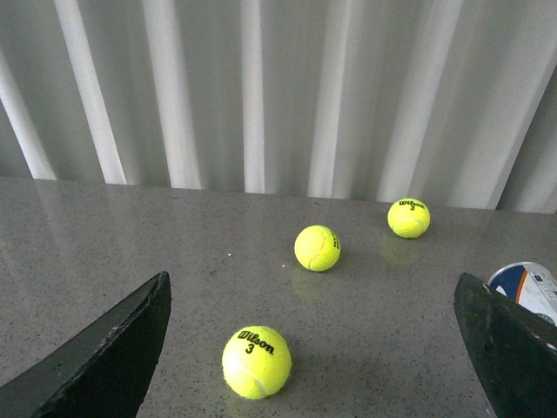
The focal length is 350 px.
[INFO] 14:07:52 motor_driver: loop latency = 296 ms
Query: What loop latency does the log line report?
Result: The log line reports a loop latency of 296 ms.
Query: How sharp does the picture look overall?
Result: Mostly clear and sharp
Query: Estimate the camera's range to the surface at (x=245, y=113).
Result: Approximately 636 millimetres
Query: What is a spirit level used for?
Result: A spirit level is used to check whether a surface is level or upright.
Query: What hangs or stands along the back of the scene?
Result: A pale grey, pleated curtain-like backdrop runs along the back.
Query: Can you tell me which is farther away, the Wilson ball at pixel (x=257, y=360) or the surface at (x=159, y=163)?
Result: The surface at (x=159, y=163)
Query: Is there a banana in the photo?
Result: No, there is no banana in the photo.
